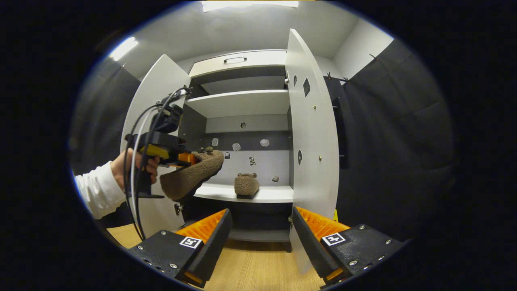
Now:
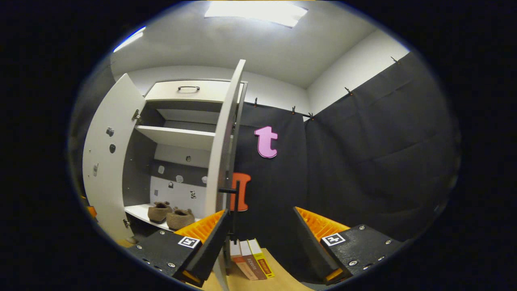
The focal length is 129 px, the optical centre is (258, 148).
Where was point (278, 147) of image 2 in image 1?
hidden
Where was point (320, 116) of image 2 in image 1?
[355, 79]
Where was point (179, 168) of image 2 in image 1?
[234, 136]
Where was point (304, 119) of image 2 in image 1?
[341, 82]
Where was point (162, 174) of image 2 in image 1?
[217, 146]
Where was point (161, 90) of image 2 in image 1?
[204, 66]
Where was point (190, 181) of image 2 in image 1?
[247, 147]
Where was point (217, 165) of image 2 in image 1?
[323, 84]
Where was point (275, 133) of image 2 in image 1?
hidden
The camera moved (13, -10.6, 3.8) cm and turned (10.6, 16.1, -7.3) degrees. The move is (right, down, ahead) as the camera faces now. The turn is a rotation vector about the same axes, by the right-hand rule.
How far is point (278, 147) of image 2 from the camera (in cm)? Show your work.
In image 1: hidden, so can't triangulate
Depth ≈ 100.0 cm
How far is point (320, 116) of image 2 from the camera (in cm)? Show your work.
In image 1: (355, 79)
Lens distortion: too large to triangulate
Depth ≈ 101.1 cm
